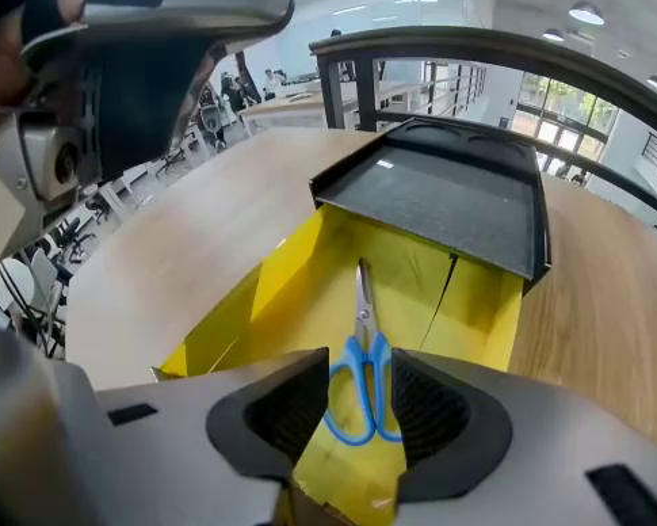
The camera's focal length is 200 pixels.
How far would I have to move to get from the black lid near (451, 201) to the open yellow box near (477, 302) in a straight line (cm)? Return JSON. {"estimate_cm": 9.4}
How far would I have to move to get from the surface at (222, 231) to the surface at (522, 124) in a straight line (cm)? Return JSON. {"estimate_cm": 778.1}
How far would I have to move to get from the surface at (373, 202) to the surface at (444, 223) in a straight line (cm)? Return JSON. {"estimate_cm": 6.3}
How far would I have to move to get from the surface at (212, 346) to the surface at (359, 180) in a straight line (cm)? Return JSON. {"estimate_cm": 20.3}
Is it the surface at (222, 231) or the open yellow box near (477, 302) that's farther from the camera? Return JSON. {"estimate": "surface at (222, 231)"}
